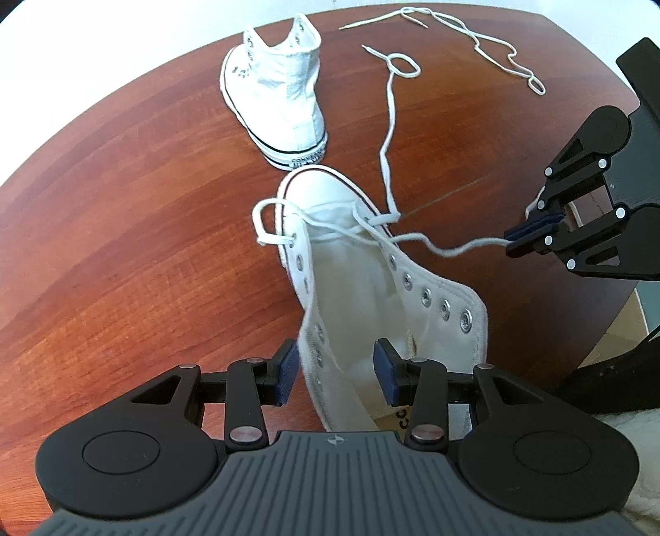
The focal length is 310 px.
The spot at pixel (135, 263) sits 25.1 cm from the camera.
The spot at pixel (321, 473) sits 4.8 cm from the camera.
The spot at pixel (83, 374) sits 21.1 cm from the camera.
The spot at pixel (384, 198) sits 27.7 cm from the camera.
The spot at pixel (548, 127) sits 33.7 cm from the camera.
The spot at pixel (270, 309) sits 24.0 cm from the camera.
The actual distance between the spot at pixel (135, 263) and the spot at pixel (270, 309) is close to 14.7 cm.
